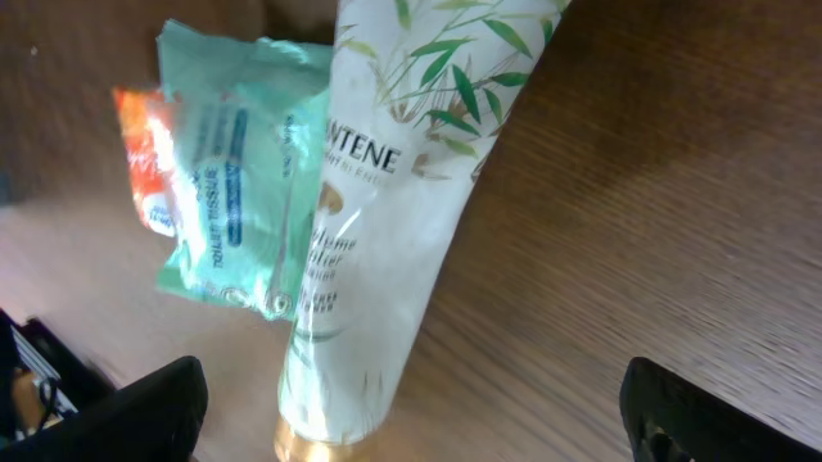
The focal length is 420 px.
**Question:** Which way would a fan aimed from the packet at <247, 89> at the white Pantene conditioner tube push the air, right or left as seen by the camera?
**Answer:** right

**Question:** Which would a lidar pulse from the camera bounce back from later: the packet at <247, 89> or the white Pantene conditioner tube?
**Answer:** the packet

**Question:** Would a student be correct in claiming the camera is closer to the packet at <247, 89> than to the white Pantene conditioner tube?
**Answer:** no

**Question:** In a mirror-image copy of the picture, is the white Pantene conditioner tube farther left than the packet at <247, 89>?
**Answer:** yes

